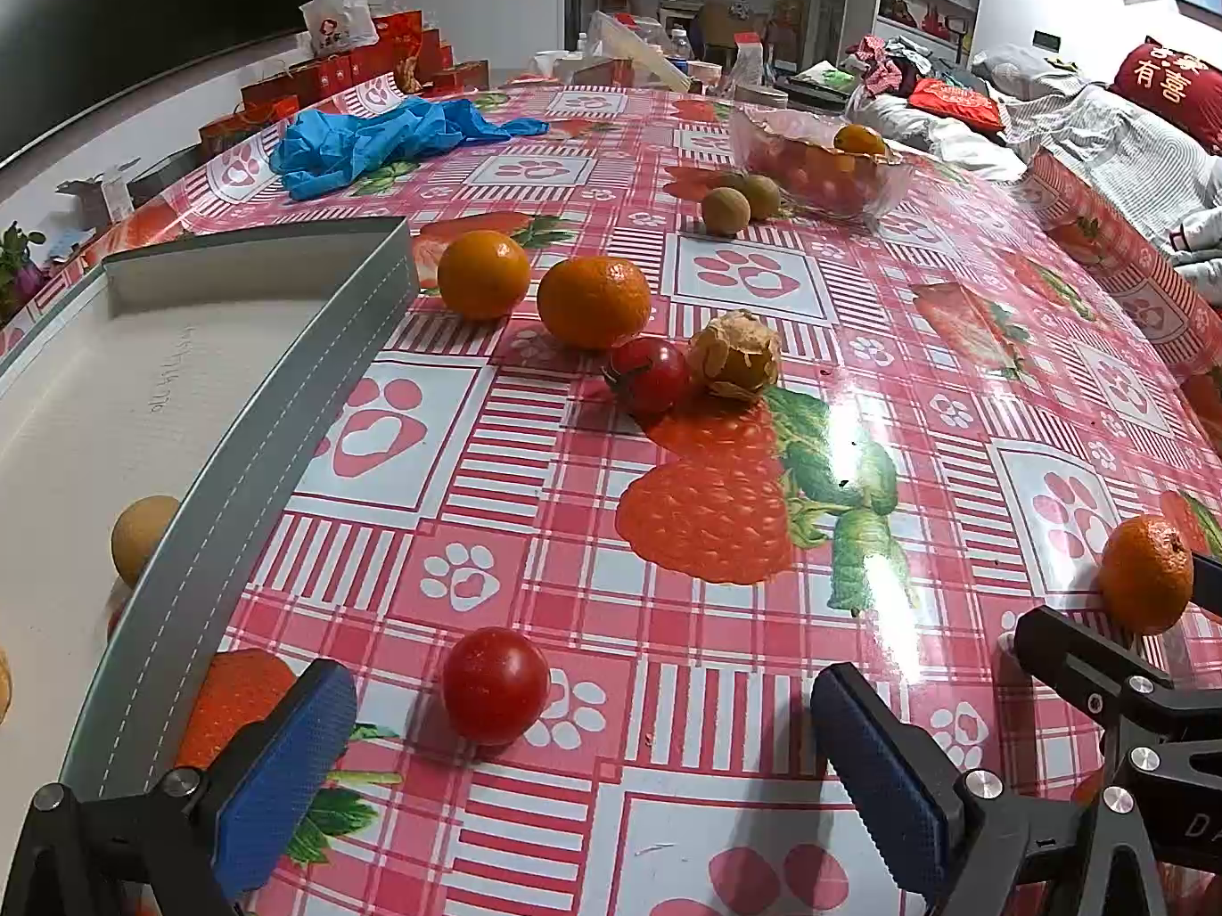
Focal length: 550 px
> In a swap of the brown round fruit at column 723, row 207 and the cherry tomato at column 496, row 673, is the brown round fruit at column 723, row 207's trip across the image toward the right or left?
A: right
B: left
B
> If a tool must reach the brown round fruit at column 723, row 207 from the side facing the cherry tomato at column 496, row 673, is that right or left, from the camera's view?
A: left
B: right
A
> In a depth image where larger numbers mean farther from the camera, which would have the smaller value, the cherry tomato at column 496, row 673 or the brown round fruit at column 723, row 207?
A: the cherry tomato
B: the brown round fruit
A
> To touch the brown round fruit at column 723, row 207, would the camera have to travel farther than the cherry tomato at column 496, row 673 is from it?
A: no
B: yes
B
